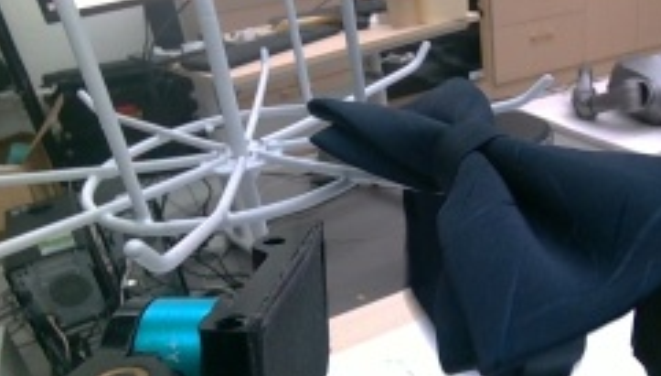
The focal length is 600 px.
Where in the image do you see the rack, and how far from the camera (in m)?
(215, 168), 0.198 m

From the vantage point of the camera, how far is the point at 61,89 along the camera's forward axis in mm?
2501

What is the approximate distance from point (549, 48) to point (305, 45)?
1.83 metres

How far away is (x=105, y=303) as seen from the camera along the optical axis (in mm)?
1435

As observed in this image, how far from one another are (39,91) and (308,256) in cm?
283.1

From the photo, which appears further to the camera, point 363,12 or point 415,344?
point 363,12

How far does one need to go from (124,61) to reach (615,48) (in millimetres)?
2401

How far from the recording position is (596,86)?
2605 millimetres

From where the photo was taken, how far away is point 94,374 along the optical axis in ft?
0.24

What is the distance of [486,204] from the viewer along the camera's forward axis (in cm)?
9.3

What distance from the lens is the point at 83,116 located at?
8.387ft

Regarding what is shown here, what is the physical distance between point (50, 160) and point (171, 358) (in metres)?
2.73

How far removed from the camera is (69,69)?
8.397 feet

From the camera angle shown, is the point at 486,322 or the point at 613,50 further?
the point at 613,50

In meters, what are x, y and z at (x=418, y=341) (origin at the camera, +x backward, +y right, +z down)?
(-0.415, 0.063, 0.110)

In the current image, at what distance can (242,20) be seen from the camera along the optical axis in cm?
235.9

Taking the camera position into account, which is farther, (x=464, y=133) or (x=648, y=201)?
(x=464, y=133)

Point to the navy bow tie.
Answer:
(530, 231)

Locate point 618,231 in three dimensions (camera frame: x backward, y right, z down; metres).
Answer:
(-0.081, 0.042, 0.006)
